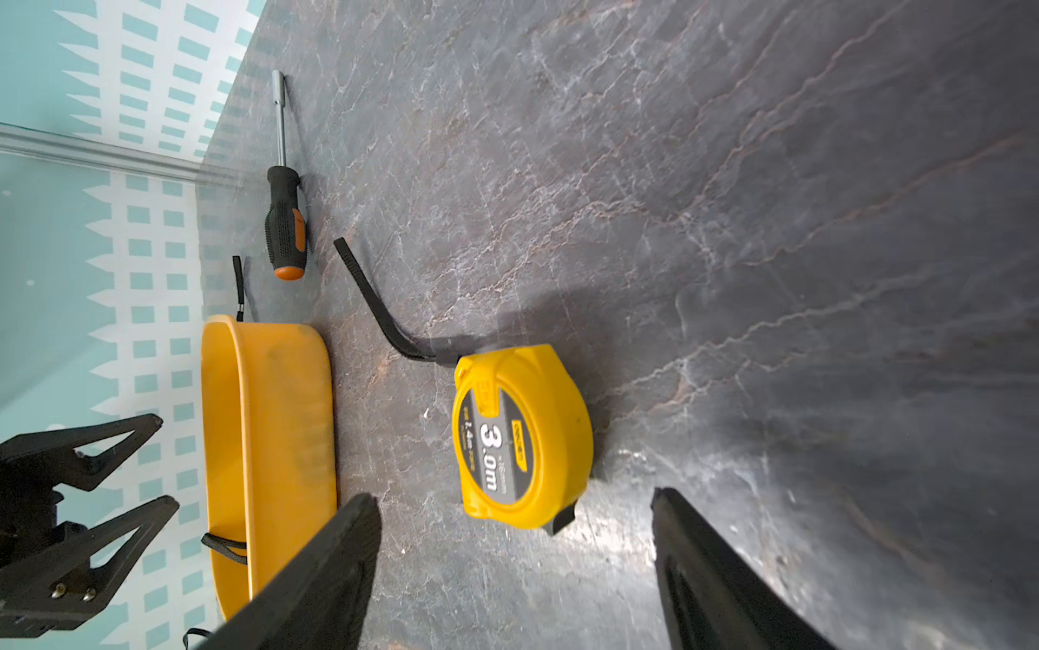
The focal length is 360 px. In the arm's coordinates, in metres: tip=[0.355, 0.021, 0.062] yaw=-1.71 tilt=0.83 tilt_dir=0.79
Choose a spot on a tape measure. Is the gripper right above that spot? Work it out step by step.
Tape measure: at (524, 439)
Going straight down, the gripper lands at: (579, 480)
Offset right in the picture: about -0.016 m
Offset up in the picture: about 0.011 m
Picture right, in the arm's axes = (cos(yaw), sin(yaw)) = (cos(-1.71), sin(-1.71)) = (-0.139, -0.990)
Picture up, in the arm's axes = (-sin(yaw), cos(yaw)) = (0.990, -0.139)
Move = offset right * picture right + offset up * picture up = -0.016 * (-0.139, -0.990) + 0.011 * (0.990, -0.139) = (0.013, 0.014) m
Target = tip + move = (0.355, 0.021) + (0.013, 0.014) = (0.368, 0.035) m
Distance to move = sqrt(0.013^2 + 0.014^2) = 0.019 m
Lined up (within 0.02 m)? 0.019 < 0.02, so yes
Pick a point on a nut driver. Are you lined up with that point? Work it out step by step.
Nut driver: at (285, 225)
Going straight down, the gripper lands at: (579, 480)
Offset right in the picture: about -0.291 m
Offset up in the picture: about 0.119 m
Picture right, in the arm's axes = (cos(yaw), sin(yaw)) = (cos(-1.71), sin(-1.71)) = (-0.139, -0.990)
Picture up, in the arm's axes = (-sin(yaw), cos(yaw)) = (0.990, -0.139)
Move = offset right * picture right + offset up * picture up = -0.291 * (-0.139, -0.990) + 0.119 * (0.990, -0.139) = (0.158, 0.272) m
Target = tip + move = (0.355, 0.021) + (0.158, 0.272) = (0.513, 0.293) m
Distance to move = sqrt(0.158^2 + 0.272^2) = 0.315 m
Lined up (within 0.02 m)? 0.315 >= 0.02, so no
